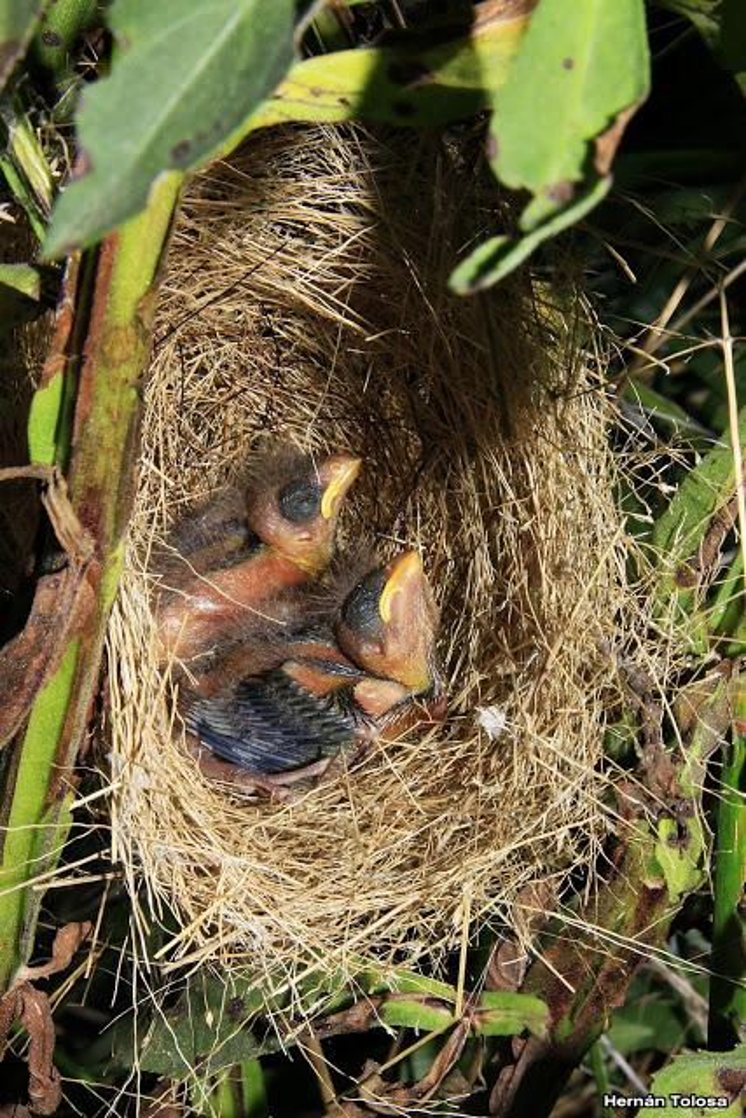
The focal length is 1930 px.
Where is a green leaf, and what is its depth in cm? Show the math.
Position in the image: (519, 248)
Endpoints: (451, 289), (610, 186)
Apparent size = √((610 − 451)² + (289 − 186)²) = 189 px
Real size ≈ 2.9 cm
Distance = focal length × real size ÷ apparent size = 1930 × 2.9 ÷ 189 = 29.6 cm
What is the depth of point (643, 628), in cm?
41.7
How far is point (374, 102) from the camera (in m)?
0.343
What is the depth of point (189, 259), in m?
0.427
